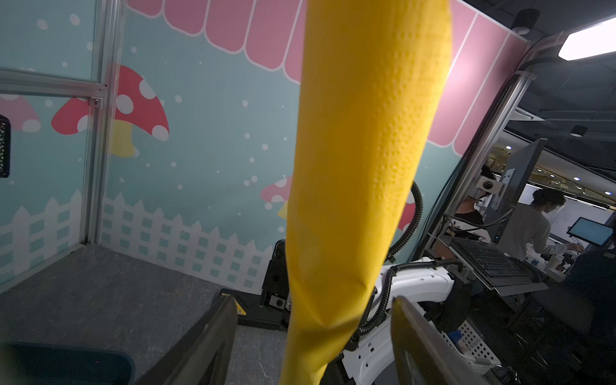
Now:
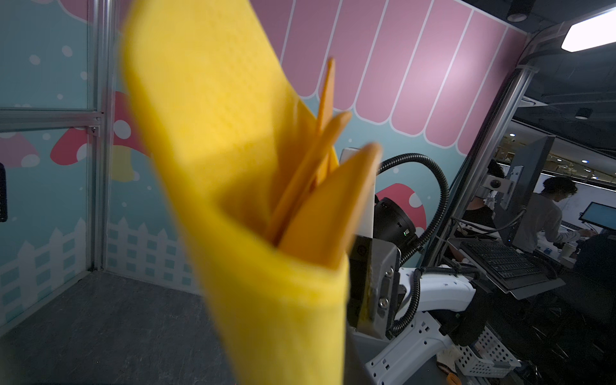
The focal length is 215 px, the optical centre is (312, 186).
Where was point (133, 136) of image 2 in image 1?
[135, 112]
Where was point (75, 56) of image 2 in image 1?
[82, 26]
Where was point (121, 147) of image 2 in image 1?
[122, 122]
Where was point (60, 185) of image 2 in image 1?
[59, 154]
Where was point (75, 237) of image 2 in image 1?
[71, 209]
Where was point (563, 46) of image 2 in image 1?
[560, 54]
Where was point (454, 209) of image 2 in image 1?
[447, 207]
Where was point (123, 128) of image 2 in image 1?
[125, 103]
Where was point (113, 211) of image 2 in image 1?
[110, 186]
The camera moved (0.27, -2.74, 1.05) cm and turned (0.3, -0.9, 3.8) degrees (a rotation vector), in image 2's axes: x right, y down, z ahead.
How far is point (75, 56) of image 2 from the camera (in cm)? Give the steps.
Same point in image 1: (82, 26)
Lens distortion: small, but non-square pixels can throw off triangulation
Depth ~ 48.8 cm
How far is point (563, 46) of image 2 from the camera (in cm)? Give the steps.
Same point in image 1: (560, 54)
Lens distortion: small, but non-square pixels can throw off triangulation
Depth ~ 45.0 cm
